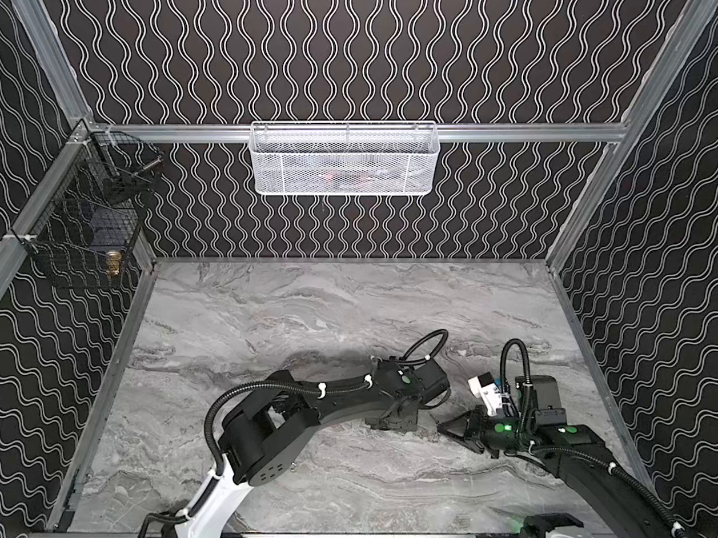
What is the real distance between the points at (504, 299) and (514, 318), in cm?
7.1
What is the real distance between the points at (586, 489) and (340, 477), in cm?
44.2
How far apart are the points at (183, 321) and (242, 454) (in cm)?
63.2
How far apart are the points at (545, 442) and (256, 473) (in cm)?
42.4
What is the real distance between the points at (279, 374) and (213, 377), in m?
0.48
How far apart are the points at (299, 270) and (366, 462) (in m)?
0.56
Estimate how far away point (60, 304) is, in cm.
86.0
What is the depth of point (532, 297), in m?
1.15
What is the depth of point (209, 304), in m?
1.12
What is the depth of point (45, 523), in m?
0.83
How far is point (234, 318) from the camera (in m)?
1.10
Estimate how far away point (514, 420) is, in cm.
72.7
